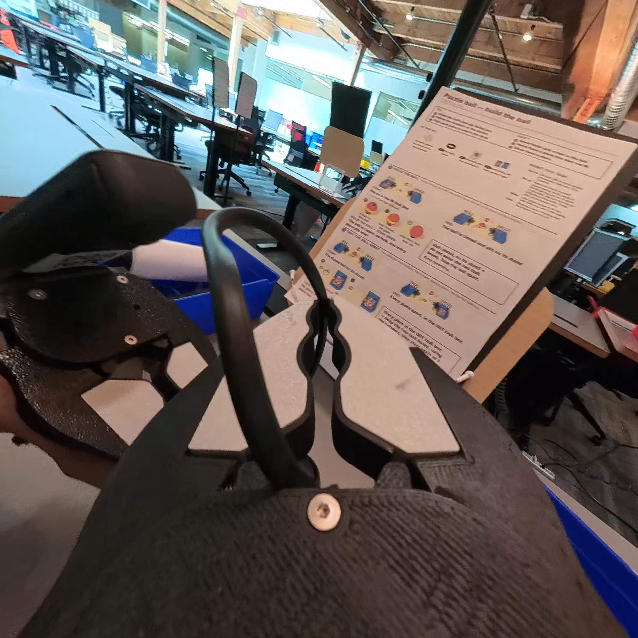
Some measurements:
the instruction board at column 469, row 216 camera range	0.39 metres
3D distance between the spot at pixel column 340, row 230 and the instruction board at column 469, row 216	0.19 metres
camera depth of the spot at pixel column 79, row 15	4.20 metres
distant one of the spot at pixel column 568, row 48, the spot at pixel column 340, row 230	the spot at pixel column 568, row 48
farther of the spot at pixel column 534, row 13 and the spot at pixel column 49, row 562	the spot at pixel column 534, row 13
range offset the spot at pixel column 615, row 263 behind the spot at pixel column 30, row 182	1.34 metres
